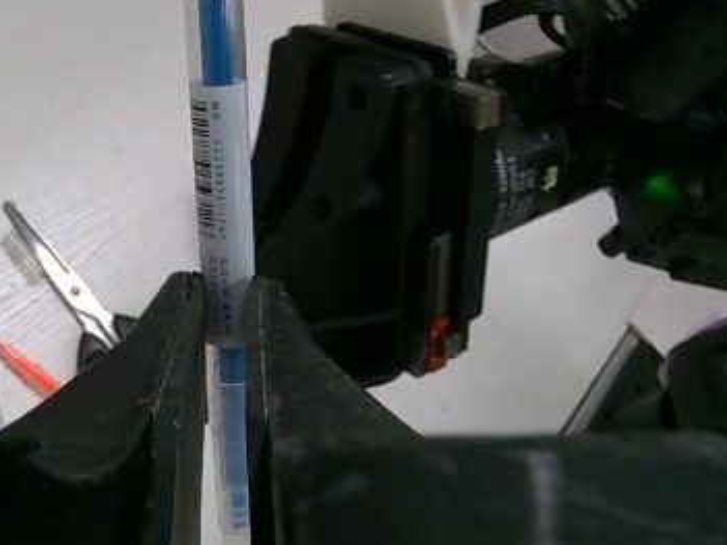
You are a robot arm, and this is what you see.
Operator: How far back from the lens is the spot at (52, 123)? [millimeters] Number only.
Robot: 510
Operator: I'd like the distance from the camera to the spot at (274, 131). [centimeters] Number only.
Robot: 24.4
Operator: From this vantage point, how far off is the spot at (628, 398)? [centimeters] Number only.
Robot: 65.2
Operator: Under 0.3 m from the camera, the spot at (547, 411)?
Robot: no
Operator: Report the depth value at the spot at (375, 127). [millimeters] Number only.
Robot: 219
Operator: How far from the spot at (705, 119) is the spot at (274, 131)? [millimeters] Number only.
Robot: 138
